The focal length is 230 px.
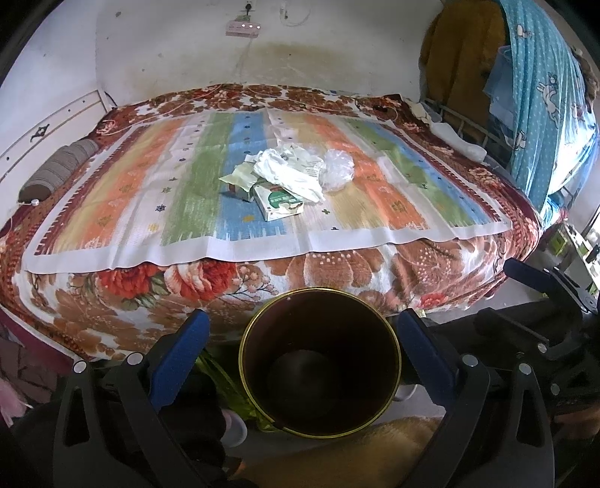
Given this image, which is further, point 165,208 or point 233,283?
point 165,208

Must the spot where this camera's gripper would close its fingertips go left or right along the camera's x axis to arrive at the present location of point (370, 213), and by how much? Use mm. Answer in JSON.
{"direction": "right", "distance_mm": 133}

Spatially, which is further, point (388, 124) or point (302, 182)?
point (388, 124)

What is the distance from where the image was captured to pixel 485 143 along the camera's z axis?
2.731 ft

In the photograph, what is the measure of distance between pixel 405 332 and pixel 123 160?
84.5 cm

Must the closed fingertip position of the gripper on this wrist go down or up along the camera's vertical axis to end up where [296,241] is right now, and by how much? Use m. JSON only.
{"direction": "up", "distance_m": 0.045}

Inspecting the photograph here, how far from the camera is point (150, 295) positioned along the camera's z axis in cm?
30.7

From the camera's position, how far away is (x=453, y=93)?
920 millimetres

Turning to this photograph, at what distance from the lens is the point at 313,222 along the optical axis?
0.404 meters

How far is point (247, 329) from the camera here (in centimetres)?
31.8

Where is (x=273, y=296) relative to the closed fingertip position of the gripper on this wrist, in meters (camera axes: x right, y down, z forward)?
(-0.048, 0.043, 0.231)

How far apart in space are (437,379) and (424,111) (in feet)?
5.105

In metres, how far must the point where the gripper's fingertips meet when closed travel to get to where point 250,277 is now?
0.223

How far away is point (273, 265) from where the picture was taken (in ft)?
1.143

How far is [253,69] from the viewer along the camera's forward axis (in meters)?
1.002

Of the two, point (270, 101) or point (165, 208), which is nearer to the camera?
point (165, 208)

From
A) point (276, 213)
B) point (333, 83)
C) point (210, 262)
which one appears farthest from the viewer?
point (333, 83)

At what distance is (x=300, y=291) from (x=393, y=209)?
284 mm

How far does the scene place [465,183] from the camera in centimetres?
65.9

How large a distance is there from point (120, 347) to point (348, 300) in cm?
62.5

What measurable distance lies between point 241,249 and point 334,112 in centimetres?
101.2

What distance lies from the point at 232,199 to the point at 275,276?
0.627 feet

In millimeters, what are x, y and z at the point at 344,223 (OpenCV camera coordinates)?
(75, -44, 416)

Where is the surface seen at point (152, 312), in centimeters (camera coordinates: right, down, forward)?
(-26.9, 11.3, 33.3)

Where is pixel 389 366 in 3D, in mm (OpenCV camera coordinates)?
(139, 190, 318)

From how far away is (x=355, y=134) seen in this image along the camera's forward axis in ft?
2.727

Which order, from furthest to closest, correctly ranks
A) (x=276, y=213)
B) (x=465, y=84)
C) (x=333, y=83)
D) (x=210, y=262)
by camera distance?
(x=333, y=83) > (x=465, y=84) > (x=276, y=213) > (x=210, y=262)
